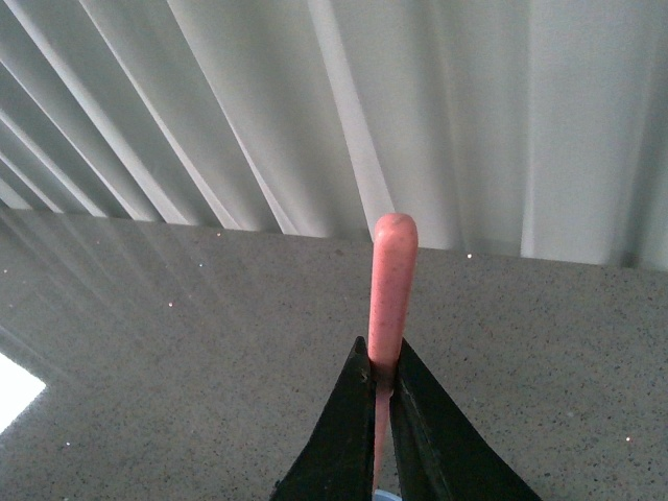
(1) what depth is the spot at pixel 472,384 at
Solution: about 378 mm
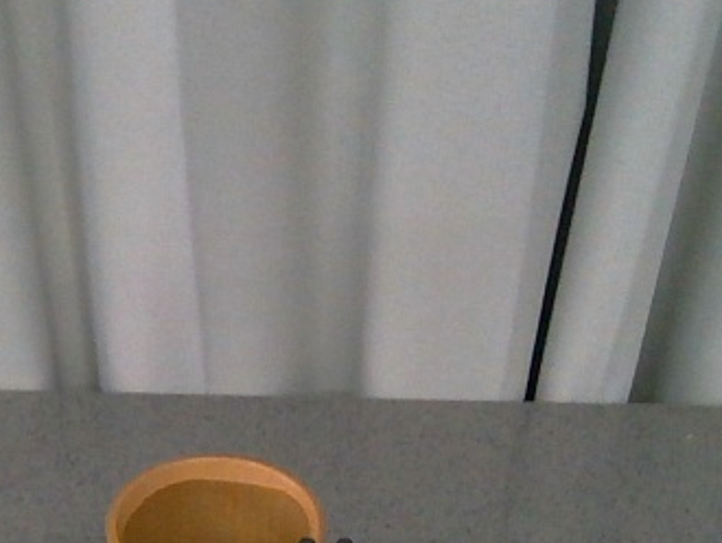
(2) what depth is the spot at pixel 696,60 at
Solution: about 540 mm
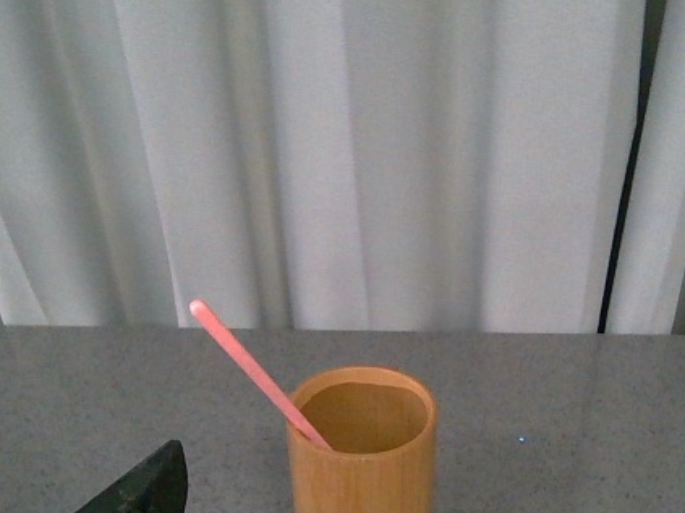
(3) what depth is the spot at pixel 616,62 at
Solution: about 516 mm
